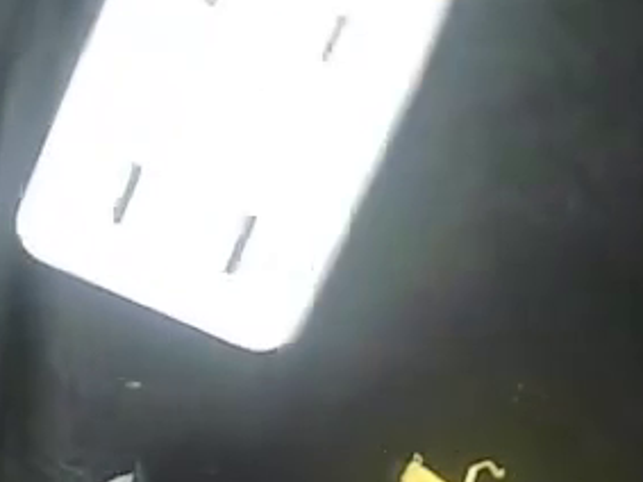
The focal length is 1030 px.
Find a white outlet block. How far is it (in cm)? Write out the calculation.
Location: (244, 87)
Edges: (104, 3), (394, 129)
Span in the image = √((394 − 104)² + (129 − 3)²) = 316 px
Actual span ≈ 3.0 cm
Distance from the camera = focal length × actual span ÷ span in the image = 1030 × 3.0 ÷ 316 = 9.8 cm
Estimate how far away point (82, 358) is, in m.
0.125
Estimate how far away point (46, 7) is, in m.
0.109
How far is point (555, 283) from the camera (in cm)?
12.6
